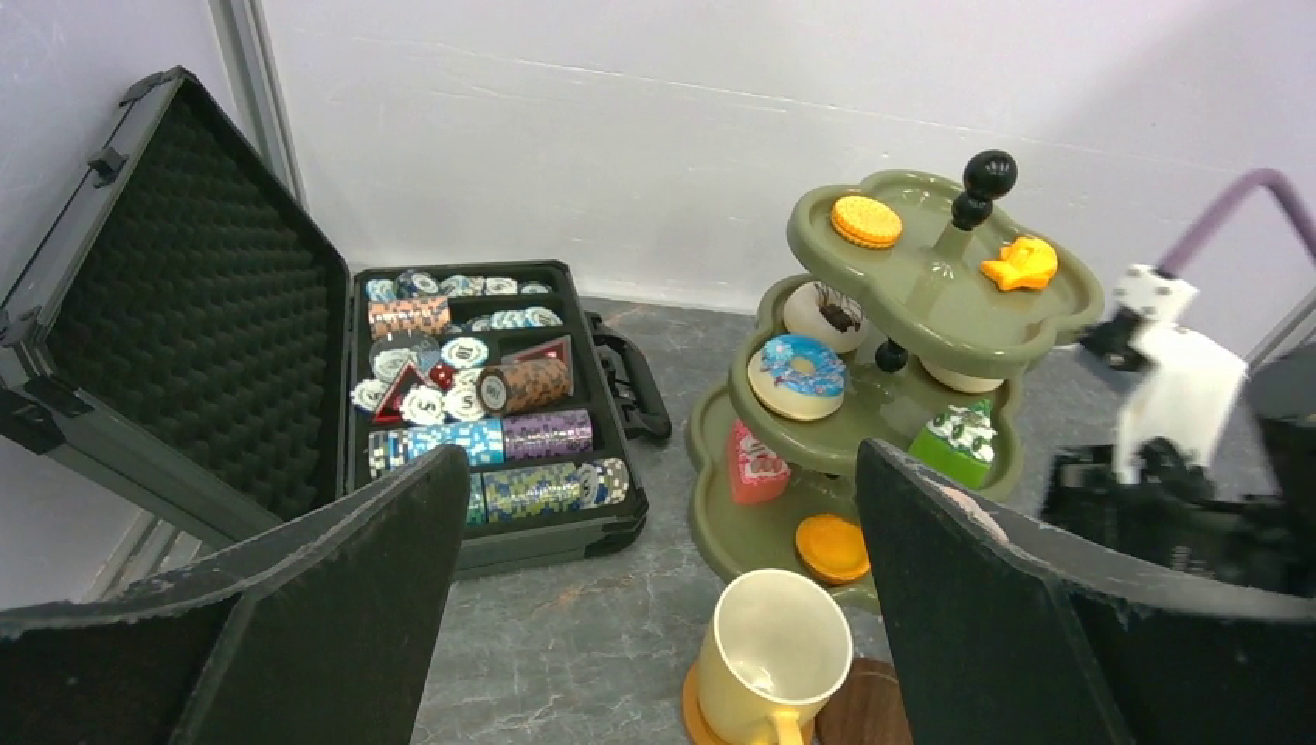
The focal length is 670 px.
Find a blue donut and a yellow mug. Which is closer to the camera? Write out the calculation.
Blue donut: at (787, 348), depth ~ 47.2 cm
Yellow mug: at (779, 643), depth ~ 42.7 cm
Depths: 42.7 < 47.2
Answer: yellow mug
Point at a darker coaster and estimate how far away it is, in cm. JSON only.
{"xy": [874, 714], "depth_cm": 45.5}
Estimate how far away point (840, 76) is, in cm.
63.4
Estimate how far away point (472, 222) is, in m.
0.733
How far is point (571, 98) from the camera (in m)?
0.645
